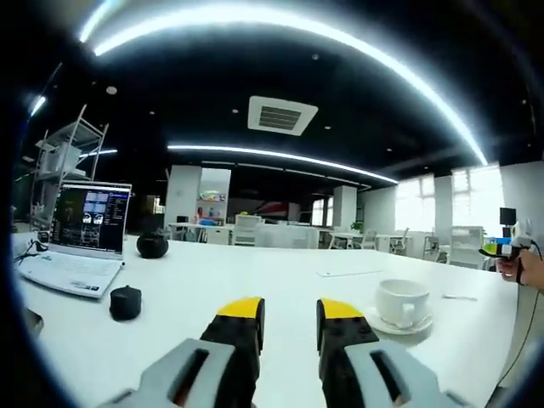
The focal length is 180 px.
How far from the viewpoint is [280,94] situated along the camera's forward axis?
200.7 centimetres

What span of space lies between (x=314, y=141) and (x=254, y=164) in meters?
2.242

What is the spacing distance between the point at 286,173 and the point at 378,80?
14.080ft

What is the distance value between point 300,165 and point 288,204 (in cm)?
132.4

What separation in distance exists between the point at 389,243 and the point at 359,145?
97.37 inches

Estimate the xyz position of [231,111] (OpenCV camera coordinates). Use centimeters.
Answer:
(-86.6, -168.0, 238.3)

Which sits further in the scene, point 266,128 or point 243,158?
point 243,158

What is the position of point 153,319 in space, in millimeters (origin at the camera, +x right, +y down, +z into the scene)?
(-208, 158, 189)

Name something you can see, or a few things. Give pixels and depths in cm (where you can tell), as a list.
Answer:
- white saucer (389, 327): 21.1 cm
- white cup (401, 300): 20.7 cm
- white table (255, 284): 44.5 cm
- open laptop (80, 237)
- flat pale strip (348, 272): 61.5 cm

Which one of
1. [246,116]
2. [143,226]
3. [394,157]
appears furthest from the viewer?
[143,226]

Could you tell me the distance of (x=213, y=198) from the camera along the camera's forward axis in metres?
3.826

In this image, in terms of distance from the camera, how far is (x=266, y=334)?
0.225 m

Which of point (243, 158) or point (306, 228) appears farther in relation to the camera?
point (243, 158)

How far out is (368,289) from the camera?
0.431m

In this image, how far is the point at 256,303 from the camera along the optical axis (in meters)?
0.098

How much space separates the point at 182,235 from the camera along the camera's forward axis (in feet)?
12.391

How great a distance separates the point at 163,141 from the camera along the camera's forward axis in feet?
10.202

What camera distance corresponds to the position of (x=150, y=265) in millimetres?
426
